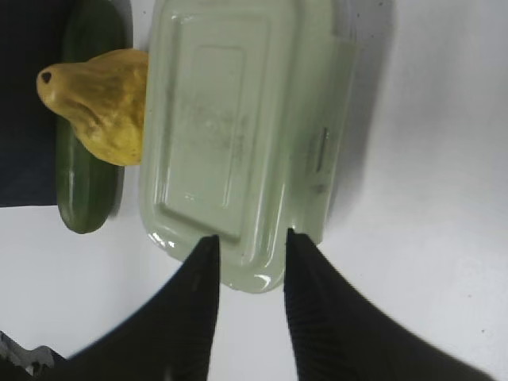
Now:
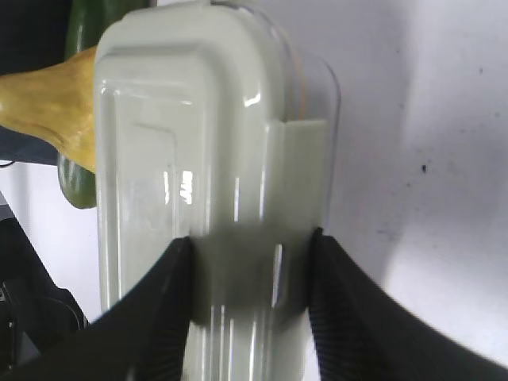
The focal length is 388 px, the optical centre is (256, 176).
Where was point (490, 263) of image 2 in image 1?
[401, 118]
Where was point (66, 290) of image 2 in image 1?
[43, 350]
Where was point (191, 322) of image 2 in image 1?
on the gripper
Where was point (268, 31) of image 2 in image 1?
out of view
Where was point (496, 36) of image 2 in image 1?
out of view
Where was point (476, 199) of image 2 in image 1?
[383, 84]
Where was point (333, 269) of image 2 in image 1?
on the gripper
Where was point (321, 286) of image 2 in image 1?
on the gripper
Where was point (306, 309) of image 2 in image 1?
on the gripper
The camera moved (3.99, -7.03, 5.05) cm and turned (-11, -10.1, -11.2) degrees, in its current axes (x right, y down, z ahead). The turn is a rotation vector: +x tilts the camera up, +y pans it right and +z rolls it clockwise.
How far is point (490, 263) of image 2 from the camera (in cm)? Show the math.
Same point in image 1: (401, 118)
Lens distortion: small
Without the rotation = (401, 118) rotated by (11, 10.1, 11.2) degrees = (512, 71)
Parallax in y = 71 − 263 = -192 px
Pixels from centre = 71 − 176 = -105 px
Depth = (focal length × move down − pixels from centre × move ahead) / parallax = (388 × (-7.03) − (-105) × 5.05) / (-192) = (-2727.64 − (-530.25)) / (-192) = -2197.39 / (-192) = 11.4 cm
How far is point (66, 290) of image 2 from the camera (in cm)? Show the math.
Same point in image 1: (43, 350)
Lens distortion: small
Without the rotation = (43, 350) rotated by (11, 10.1, 11.2) degrees = (115, 225)
Parallax in y = 225 − 290 = -65 px
Pixels from centre = 225 − 176 = 49 px
Depth = (focal length × move down − pixels from centre × move ahead) / parallax = (388 × (-7.03) − 49 × 5.05) / (-65) = (-2727.64 − 247.45) / (-65) = -2975.09 / (-65) = 45.8 cm
